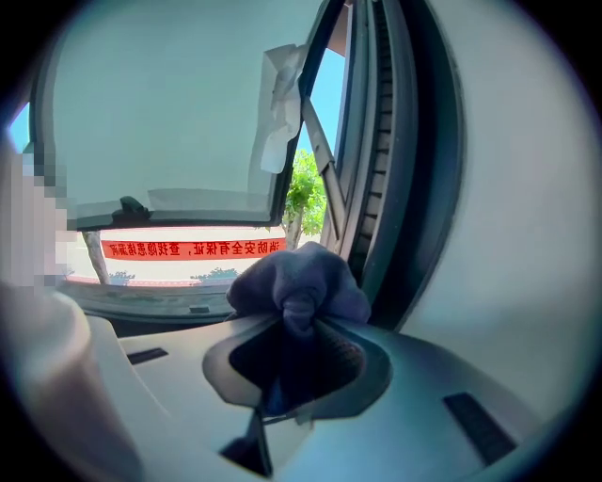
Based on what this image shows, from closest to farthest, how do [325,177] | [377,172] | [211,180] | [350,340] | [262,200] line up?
[350,340] → [377,172] → [325,177] → [211,180] → [262,200]

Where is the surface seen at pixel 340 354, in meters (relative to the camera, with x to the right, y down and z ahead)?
(0.023, 0.068, 0.071)

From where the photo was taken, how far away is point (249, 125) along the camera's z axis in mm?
249

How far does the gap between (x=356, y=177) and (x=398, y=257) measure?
0.245 feet

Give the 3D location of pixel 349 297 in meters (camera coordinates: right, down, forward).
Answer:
(0.036, 0.043, 0.100)

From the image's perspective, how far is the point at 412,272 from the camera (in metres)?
0.100

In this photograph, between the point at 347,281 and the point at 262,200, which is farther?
the point at 262,200

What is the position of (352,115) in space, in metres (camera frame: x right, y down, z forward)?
(0.073, -0.183, 0.160)

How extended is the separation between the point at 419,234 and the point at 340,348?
9.9cm

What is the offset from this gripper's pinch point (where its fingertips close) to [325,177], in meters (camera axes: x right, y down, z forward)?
(0.038, -0.135, 0.067)

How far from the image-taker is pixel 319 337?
0.300 ft

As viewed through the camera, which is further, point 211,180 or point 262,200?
point 262,200

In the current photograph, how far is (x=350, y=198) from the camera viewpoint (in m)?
0.113

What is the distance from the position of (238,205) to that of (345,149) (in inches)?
11.49

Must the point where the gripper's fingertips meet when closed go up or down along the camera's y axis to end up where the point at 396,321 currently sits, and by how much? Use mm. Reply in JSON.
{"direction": "down", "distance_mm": 26}

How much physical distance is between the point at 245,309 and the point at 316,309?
0.184ft

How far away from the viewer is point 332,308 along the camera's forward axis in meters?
0.100

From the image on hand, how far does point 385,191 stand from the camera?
81 mm

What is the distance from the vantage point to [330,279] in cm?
10.3

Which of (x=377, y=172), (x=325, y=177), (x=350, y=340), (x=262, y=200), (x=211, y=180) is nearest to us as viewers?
(x=350, y=340)

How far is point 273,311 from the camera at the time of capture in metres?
0.099

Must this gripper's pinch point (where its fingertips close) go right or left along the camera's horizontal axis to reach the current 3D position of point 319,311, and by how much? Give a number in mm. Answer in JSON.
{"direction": "right", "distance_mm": 20}

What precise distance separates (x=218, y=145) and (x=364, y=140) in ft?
1.025

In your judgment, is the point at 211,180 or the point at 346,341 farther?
the point at 211,180

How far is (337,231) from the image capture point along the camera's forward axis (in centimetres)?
15.3

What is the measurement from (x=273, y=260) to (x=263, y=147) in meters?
0.300

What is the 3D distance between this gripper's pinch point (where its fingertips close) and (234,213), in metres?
0.325
